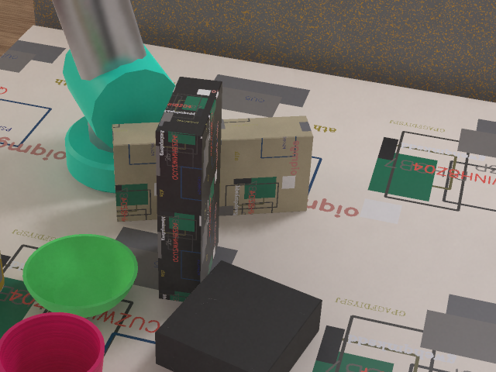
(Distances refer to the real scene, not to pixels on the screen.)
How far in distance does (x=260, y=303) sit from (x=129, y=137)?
0.21m

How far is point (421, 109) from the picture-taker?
115.4 cm

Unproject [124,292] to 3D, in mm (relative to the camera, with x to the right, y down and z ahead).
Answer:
(-104, 90, 832)

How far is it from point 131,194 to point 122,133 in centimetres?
6.1

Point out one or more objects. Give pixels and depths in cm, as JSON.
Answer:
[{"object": "bowl", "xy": [80, 274], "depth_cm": 89.1}]

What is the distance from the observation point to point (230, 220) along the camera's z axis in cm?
97.0

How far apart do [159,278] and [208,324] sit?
83 mm

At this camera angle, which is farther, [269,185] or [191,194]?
[269,185]

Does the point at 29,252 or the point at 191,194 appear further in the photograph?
the point at 29,252

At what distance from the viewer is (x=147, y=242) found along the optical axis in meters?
0.94

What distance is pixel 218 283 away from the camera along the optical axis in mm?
840

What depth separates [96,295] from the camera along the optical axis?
2.854 ft

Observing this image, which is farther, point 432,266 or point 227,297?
point 432,266

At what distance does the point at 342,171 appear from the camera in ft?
3.43

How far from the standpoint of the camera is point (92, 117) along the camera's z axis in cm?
93.7

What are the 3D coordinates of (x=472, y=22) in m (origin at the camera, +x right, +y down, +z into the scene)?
(0.262, -0.191, 1.156)

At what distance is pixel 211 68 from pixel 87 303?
440 mm

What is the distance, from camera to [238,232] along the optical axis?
955 mm
